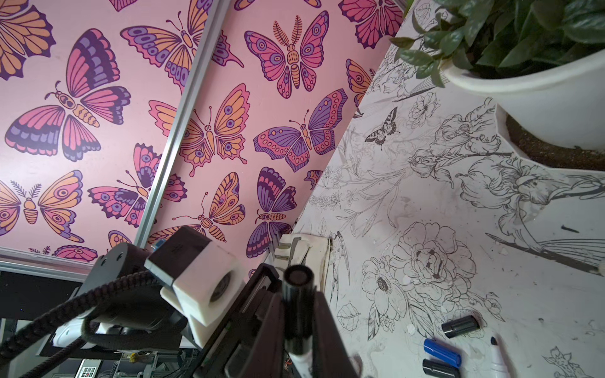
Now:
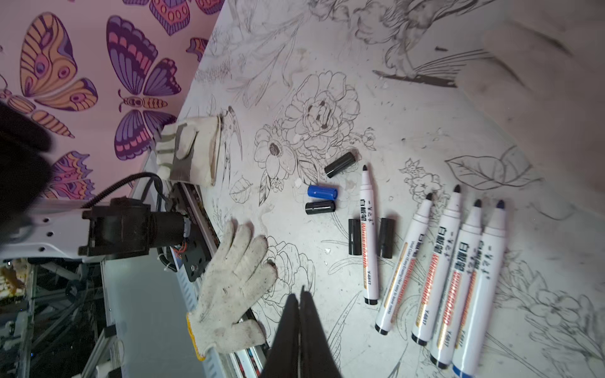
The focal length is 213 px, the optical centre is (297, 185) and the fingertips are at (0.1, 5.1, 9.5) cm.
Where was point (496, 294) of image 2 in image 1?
out of view
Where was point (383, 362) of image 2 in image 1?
out of view
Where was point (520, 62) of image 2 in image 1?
out of view
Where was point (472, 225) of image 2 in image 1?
out of view
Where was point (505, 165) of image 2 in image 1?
out of view
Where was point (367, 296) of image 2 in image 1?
out of view
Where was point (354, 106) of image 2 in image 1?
[469, 264]
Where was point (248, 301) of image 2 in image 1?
out of view
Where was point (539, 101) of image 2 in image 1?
out of view
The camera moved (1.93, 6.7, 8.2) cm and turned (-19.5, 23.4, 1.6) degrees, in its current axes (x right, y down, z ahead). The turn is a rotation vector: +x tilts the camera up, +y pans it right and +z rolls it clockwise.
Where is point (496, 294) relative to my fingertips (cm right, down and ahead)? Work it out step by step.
In image 1: out of view, so can't triangulate
Estimated depth ≈ 16.2 cm
Right of the camera ≈ 15.2 cm
Down from the camera ≈ 7.8 cm
Offset = (right, down, depth) − fingertips = (15.2, 7.8, 16.2) − (0.1, 5.1, 9.5) = (15.1, 2.7, 6.7) cm
Would closing now pinch that exact spot? no
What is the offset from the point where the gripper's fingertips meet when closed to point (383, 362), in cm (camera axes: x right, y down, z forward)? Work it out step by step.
In image 1: out of view, so can't triangulate
Estimated depth ≈ 20.2 cm
Right of the camera ≈ 8.2 cm
Down from the camera ≈ 15.7 cm
Offset = (right, down, depth) − fingertips = (8.2, 15.7, 20.2) − (0.1, 5.1, 9.5) = (8.1, 10.6, 10.7) cm
Would closing now pinch that exact spot? no
